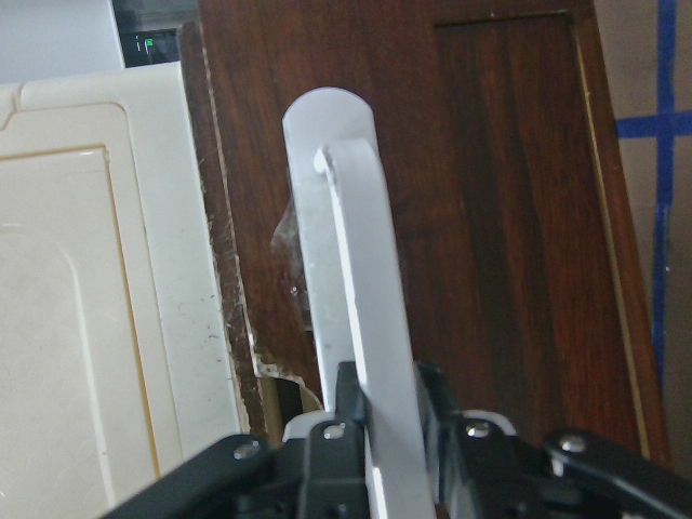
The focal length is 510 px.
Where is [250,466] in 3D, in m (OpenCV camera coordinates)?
(-0.020, 0.041, 0.099)

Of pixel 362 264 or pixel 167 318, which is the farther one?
pixel 167 318

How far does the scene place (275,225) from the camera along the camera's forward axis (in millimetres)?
227

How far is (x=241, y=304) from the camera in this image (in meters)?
0.228

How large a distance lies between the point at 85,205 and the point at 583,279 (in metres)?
0.238

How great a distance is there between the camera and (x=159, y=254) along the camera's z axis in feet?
0.758

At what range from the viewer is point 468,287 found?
0.244 meters

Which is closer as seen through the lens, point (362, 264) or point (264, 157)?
point (362, 264)

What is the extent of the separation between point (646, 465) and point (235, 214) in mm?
179

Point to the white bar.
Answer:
[361, 314]

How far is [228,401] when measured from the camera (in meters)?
0.233

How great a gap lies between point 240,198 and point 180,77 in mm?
64

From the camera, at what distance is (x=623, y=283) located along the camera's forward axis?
0.252m

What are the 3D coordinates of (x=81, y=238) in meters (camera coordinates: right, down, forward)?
(-0.123, -0.009, 0.228)

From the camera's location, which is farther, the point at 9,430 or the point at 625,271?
the point at 625,271

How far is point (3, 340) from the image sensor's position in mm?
224

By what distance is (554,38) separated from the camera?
251 millimetres

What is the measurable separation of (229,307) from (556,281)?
157mm
